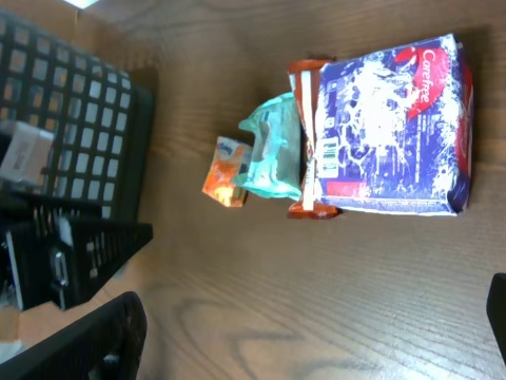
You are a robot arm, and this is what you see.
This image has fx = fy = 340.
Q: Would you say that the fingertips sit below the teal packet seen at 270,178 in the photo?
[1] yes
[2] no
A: 1
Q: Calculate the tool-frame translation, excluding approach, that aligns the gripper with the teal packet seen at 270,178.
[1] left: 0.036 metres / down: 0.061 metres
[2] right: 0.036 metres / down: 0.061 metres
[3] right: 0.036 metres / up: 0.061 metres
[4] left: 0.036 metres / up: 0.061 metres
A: 1
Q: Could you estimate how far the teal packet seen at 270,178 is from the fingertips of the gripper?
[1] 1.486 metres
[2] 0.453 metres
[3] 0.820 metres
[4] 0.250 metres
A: 4
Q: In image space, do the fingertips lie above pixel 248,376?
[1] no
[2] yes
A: 2
